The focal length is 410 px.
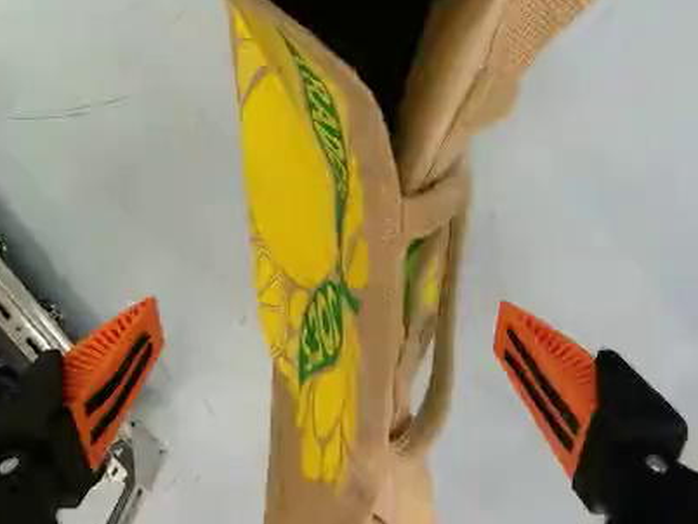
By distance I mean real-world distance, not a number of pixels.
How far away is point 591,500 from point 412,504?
0.168 metres

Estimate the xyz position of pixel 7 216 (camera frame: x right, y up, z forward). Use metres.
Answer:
(-0.409, 0.054, 0.469)

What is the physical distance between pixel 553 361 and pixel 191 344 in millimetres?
501

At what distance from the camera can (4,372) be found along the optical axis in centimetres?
44.8

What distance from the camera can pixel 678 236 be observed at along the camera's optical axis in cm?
51.7

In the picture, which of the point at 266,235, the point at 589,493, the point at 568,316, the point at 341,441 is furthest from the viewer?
the point at 568,316

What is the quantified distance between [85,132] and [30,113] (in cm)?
6.3

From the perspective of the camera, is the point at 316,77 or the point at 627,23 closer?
the point at 316,77

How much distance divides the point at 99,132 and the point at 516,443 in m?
0.700

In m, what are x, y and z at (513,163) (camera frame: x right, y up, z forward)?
(0.187, 0.113, 0.473)

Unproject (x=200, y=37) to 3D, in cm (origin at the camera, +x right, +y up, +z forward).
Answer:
(-15.7, 23.8, 40.9)

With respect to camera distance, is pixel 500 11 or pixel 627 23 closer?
pixel 500 11

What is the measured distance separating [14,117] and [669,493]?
1.948 feet

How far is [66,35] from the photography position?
40.0cm

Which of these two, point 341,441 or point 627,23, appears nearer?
point 341,441

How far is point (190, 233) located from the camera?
49.3 centimetres

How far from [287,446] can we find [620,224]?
45.1cm

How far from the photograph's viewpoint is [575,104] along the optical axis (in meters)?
0.447

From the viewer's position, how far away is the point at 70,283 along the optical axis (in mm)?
508

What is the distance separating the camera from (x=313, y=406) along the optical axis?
342 millimetres

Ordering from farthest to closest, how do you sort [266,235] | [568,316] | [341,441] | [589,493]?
[568,316]
[266,235]
[341,441]
[589,493]

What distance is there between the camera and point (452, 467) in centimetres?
66.7

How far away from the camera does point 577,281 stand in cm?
53.9
